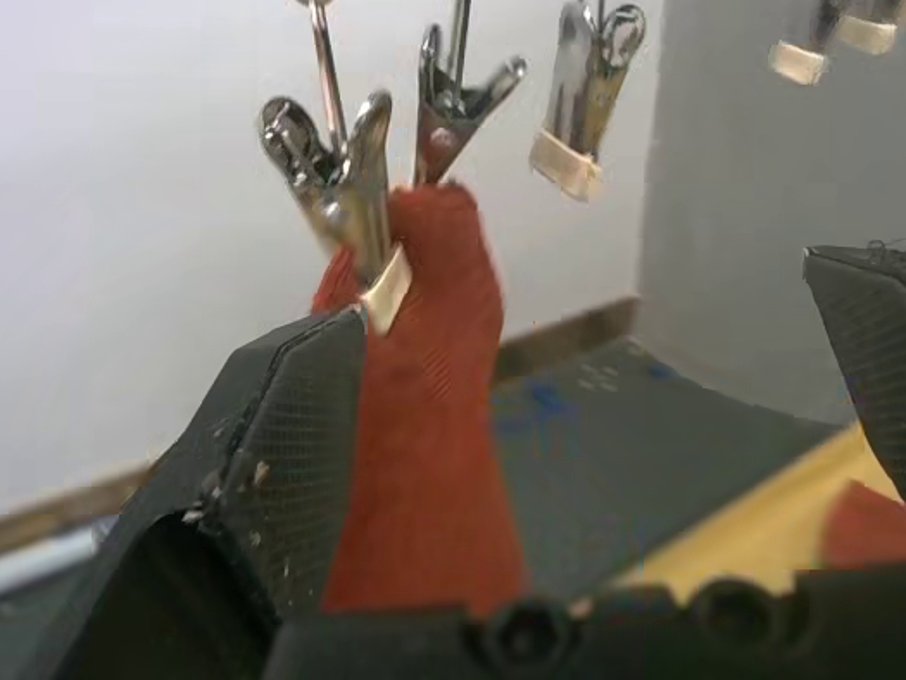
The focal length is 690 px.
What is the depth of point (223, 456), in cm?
6.5
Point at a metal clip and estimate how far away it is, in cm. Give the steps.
Position in the image: (596, 49)
Edge pixels: (557, 55), (623, 75)
Size in the image = √((623 - 557)² + (75 - 55)²) = 69 px
True size ≈ 1.6 cm
Distance from the camera = focal length · true size / size in the image = 690 · 1.6 / 69 = 16.0 cm
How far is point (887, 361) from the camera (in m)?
0.08
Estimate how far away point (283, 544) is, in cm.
7.1
